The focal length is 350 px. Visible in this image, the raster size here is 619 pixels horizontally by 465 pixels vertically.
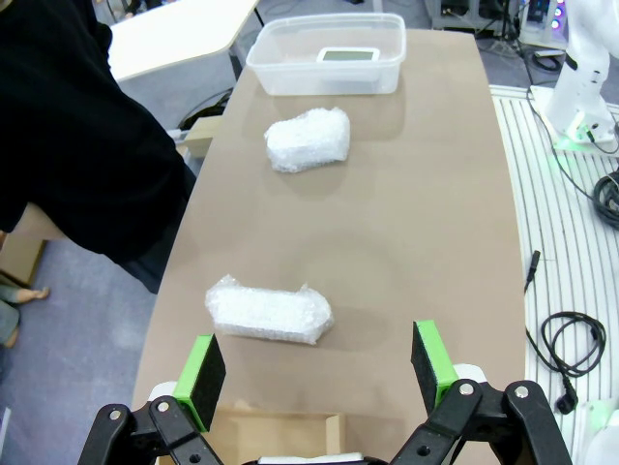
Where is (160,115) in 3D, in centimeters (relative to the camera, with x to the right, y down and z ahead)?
(-110.4, -88.5, 227.5)

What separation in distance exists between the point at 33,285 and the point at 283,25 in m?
2.346

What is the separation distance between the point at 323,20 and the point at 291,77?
20.1cm

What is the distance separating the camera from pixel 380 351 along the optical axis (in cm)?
46.8

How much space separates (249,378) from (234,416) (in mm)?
63

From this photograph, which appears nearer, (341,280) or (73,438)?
(341,280)

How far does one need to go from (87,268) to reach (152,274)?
1.386 meters

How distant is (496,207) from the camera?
533mm

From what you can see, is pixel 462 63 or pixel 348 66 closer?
pixel 348 66

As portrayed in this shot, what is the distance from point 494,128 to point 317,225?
402mm

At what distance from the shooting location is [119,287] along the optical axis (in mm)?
1732

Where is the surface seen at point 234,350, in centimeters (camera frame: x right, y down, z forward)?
(-11.9, 16.9, 50.6)

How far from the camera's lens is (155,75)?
2562 mm

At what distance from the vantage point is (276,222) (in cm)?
59.5

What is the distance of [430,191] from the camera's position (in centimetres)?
56.9

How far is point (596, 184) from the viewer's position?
63.6 centimetres

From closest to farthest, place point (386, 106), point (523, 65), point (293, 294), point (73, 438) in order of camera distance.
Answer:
point (293, 294) → point (386, 106) → point (73, 438) → point (523, 65)

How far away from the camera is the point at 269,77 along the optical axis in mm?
679

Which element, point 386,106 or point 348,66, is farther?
point 386,106

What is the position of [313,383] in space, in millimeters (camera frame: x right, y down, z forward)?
(1, 202, 464)

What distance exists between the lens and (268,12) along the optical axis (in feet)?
9.080

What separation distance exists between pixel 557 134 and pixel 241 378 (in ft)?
2.950

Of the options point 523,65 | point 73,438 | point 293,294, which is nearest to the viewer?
point 293,294
